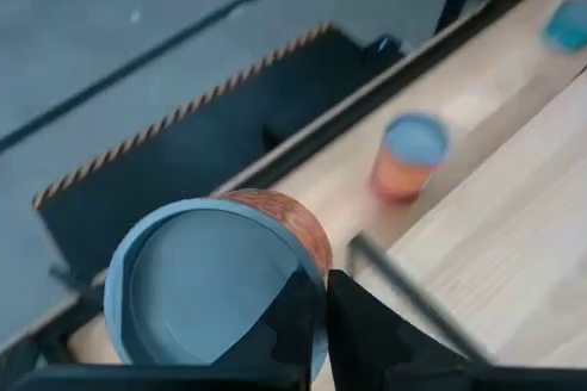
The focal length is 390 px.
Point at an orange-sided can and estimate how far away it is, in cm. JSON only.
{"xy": [415, 136], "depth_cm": 38.5}
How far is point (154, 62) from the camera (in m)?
1.780
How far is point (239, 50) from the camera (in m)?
1.801
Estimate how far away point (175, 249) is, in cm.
12.2
